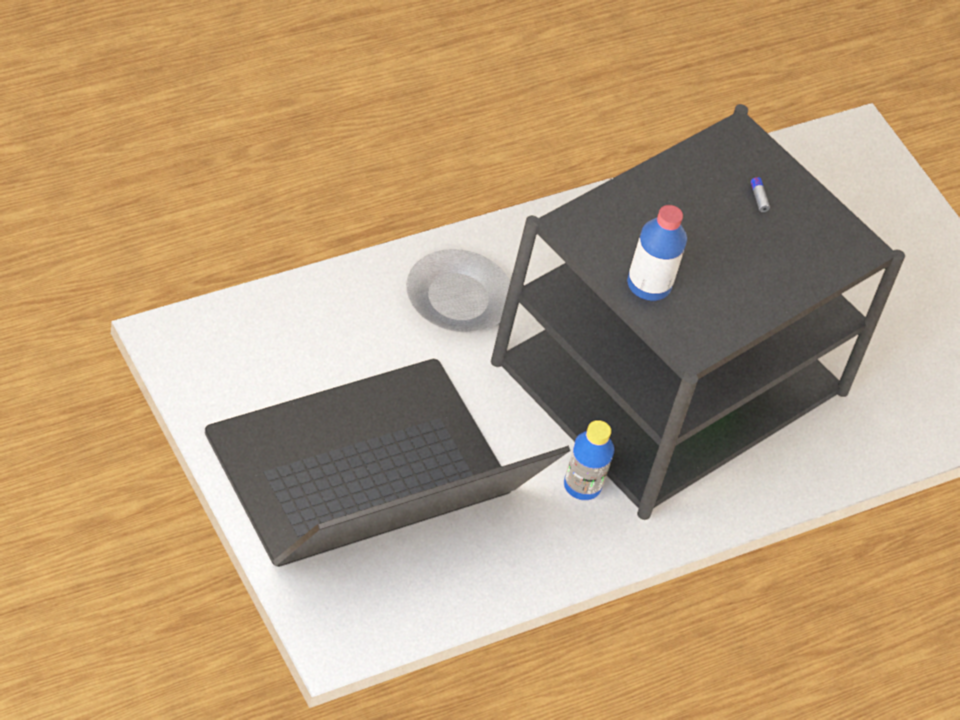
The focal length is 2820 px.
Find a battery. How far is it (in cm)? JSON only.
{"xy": [760, 194], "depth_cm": 377.5}
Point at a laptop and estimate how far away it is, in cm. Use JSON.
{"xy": [361, 461], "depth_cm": 377.3}
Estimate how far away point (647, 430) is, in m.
3.707
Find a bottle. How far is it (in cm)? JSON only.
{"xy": [589, 462], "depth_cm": 373.9}
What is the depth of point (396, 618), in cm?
363.9
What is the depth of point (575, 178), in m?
5.436
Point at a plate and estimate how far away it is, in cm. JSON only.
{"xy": [458, 290], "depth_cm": 399.7}
